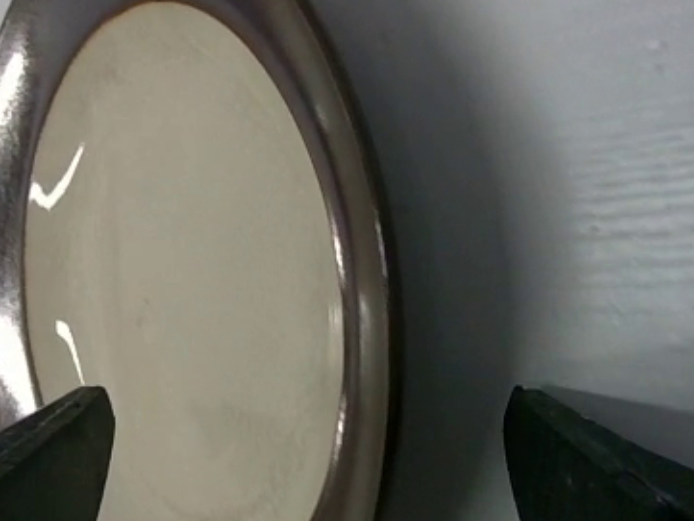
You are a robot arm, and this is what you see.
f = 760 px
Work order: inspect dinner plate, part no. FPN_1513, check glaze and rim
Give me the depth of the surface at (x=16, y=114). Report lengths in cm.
25.9

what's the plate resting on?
a grey, slightly textured surface

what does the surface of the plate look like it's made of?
It looks like glossy glazed ceramic.

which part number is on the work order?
The part number is FPN_1513.

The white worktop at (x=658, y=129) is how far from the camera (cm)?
13.0

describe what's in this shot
A close-up of a cream plate with a shiny brownish rim on a grey painted-looking surface, with two dark gripper fingertips at the bottom edge.

